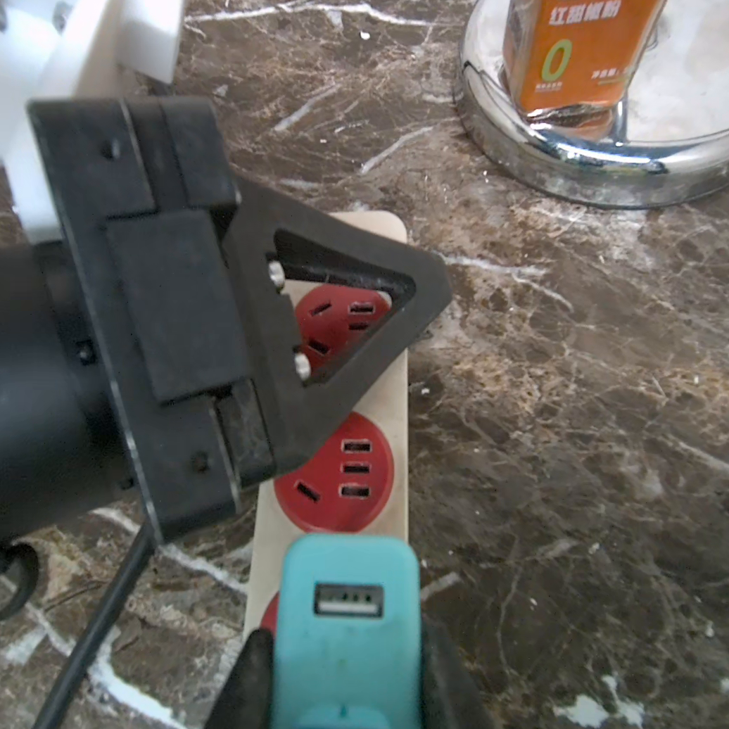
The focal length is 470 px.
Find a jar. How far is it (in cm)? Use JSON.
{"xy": [585, 29], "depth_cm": 16.0}
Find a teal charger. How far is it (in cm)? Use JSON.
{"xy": [348, 601], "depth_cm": 8.4}
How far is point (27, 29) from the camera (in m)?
0.106
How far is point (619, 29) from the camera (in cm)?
16.0
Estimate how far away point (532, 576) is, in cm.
15.4
